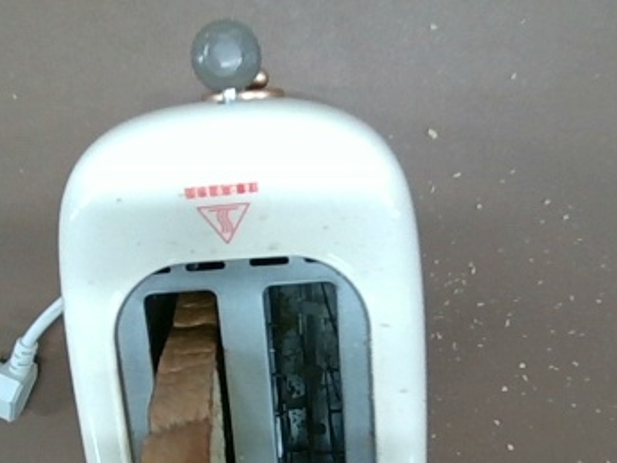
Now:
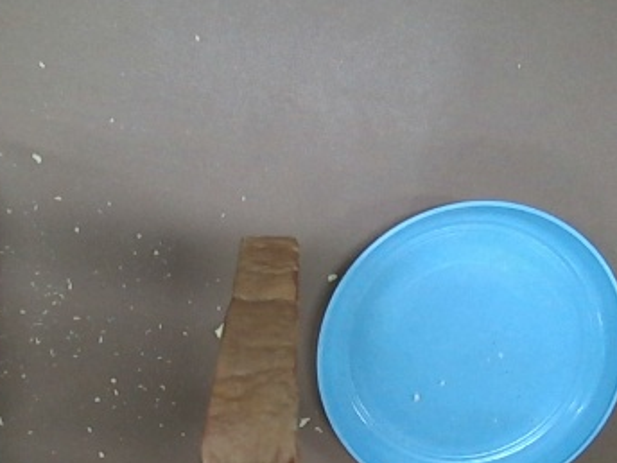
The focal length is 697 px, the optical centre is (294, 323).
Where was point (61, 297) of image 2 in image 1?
[464, 283]
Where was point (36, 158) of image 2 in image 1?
[432, 134]
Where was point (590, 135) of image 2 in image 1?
out of view
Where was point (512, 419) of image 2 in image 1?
out of view
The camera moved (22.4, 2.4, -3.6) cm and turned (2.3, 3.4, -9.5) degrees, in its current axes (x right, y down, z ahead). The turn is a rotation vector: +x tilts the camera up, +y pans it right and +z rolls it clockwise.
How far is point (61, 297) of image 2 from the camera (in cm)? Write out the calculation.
Match in image 1: (464, 283)
Lens distortion: small
With the camera's turn undone = (464, 283) rotated by (-2.3, -3.4, 9.5) degrees = (423, 336)
Shift in x = 423 - 61 = 362 px
Pixels from centre = 423 - 294 = 129 px
Depth = (focal length * move right - pixels from centre * move ahead) / shift = (697 * 22.4 - 129 * (-3.6)) / 362 = (15612.8 - (-464.4)) / 362 = 16077.2 / 362 = 44.4 cm
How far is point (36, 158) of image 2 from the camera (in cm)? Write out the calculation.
Match in image 1: (432, 134)
Lens distortion: small
With the camera's turn undone = (432, 134) rotated by (-2.3, -3.4, 9.5) degrees = (415, 187)
Shift in x = 415 - 36 = 379 px
Pixels from centre = 415 - 294 = 121 px
Depth = (focal length * move right - pixels from centre * move ahead) / shift = (697 * 22.4 - 121 * (-3.6)) / 379 = (15612.8 - (-435.6)) / 379 = 16048.4 / 379 = 42.3 cm
